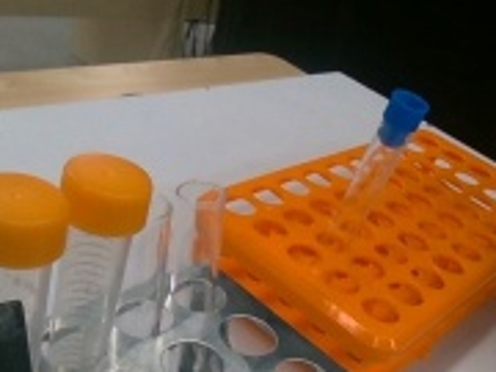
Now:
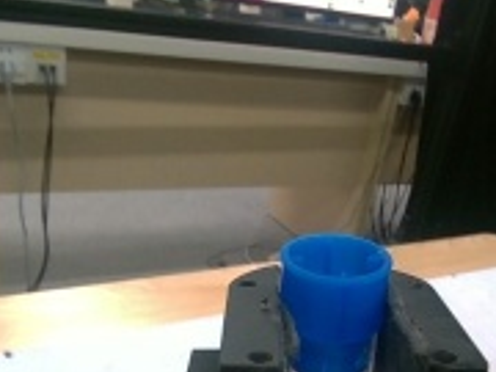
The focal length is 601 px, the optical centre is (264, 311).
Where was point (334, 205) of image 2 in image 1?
[141, 40]
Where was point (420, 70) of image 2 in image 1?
out of view
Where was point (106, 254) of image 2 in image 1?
out of view
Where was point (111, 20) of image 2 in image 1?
out of view
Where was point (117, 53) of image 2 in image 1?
out of view
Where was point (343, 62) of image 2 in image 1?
out of view
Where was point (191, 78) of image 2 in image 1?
out of view
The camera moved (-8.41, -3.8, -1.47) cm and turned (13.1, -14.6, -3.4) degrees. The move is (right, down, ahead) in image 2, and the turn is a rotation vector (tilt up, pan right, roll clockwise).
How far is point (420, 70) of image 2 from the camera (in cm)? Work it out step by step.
In image 1: out of view, so can't triangulate
Depth by eye ~ 179.8 cm
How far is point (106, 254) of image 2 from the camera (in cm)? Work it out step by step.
In image 1: out of view, so can't triangulate
Depth by eye ~ 195.5 cm
